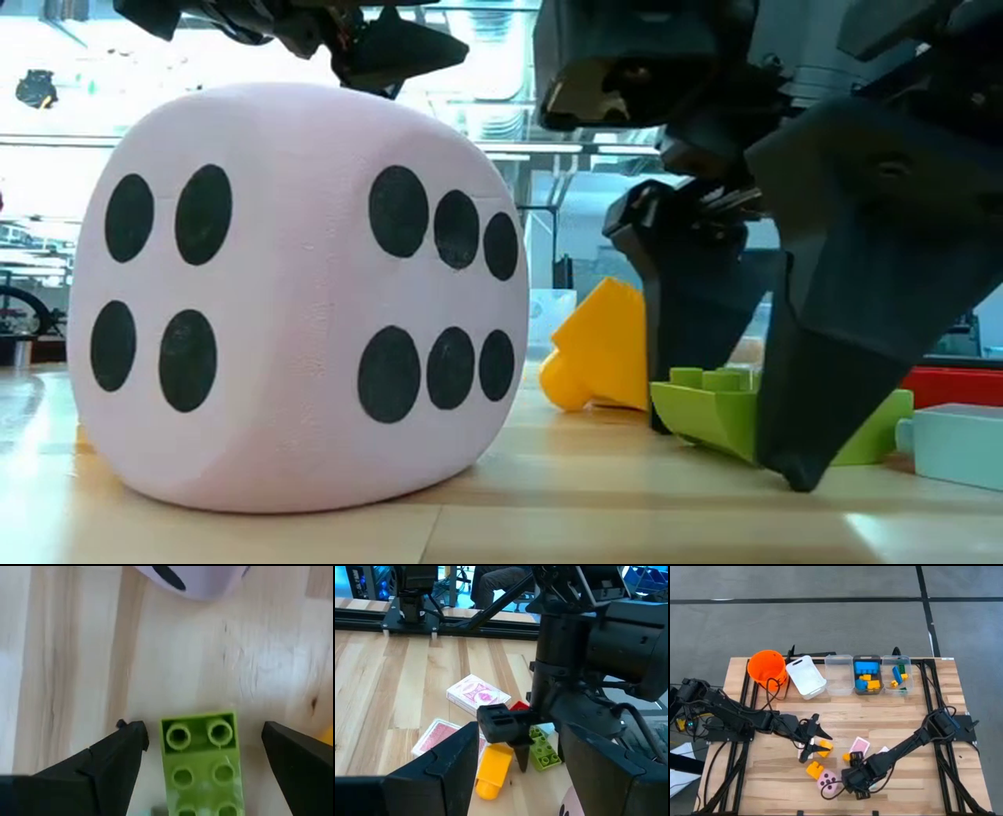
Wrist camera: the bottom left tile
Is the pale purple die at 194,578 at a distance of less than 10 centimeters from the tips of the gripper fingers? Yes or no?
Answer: Yes
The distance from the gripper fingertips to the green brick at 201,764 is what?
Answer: 2.5 centimeters
